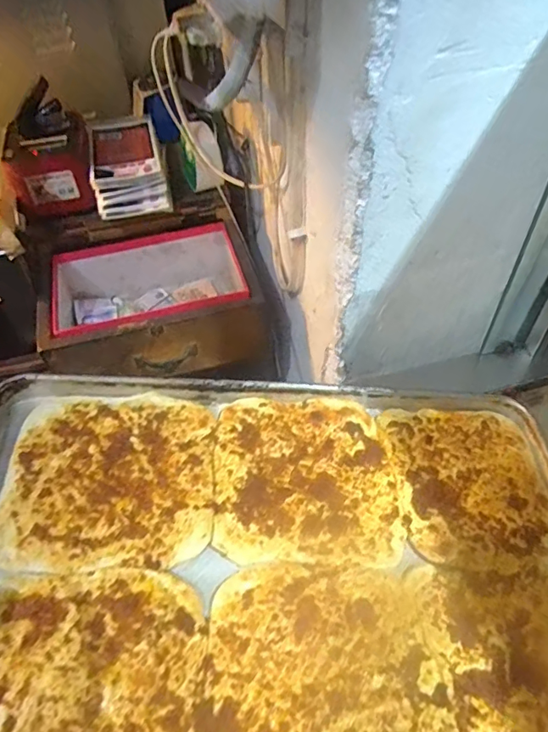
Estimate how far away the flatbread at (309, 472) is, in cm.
52.5
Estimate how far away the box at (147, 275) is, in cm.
84.8
